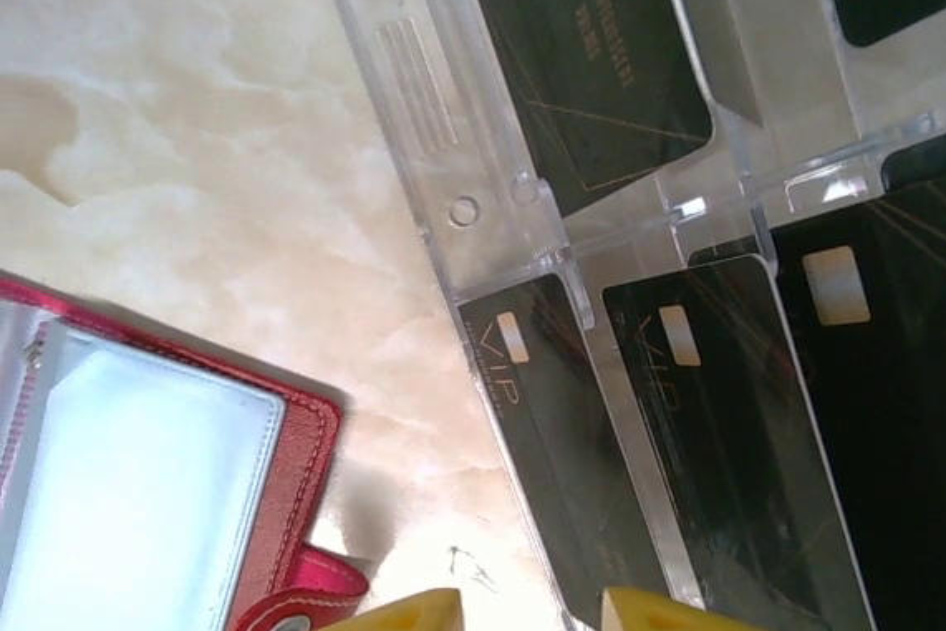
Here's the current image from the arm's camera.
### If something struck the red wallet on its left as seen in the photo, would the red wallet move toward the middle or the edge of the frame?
the middle

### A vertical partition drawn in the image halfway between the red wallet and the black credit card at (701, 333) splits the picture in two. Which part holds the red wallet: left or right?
left

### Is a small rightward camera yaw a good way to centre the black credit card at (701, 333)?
yes

